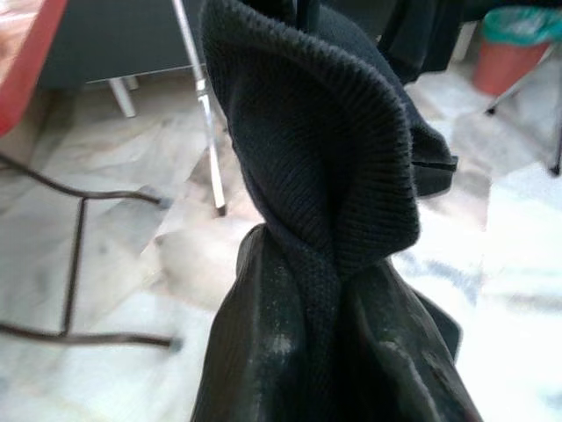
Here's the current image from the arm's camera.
**Question:** What distance separates the point at column 281, row 170 from the camera? Give it in millimeters. Tell me briefly.
**Answer:** Close to 66 millimeters.

**Question:** Let me know the depth of the knitted cloth @ column 326, row 176. Give it in millimeters. Tell me briefly.
**Answer:** Somewhere near 67 millimeters.

**Question:** From the camera's point of view, which is nearer: the point at column 512, row 305 or the point at column 541, row 165? Tell me briefly.
**Answer:** Should be the point at column 512, row 305.

**Question:** How distant is the knitted cloth @ column 326, row 176 from the point at column 475, row 319? Give it in millimeters. Tell me briefly.
**Answer:** Estimated: 918 millimeters.

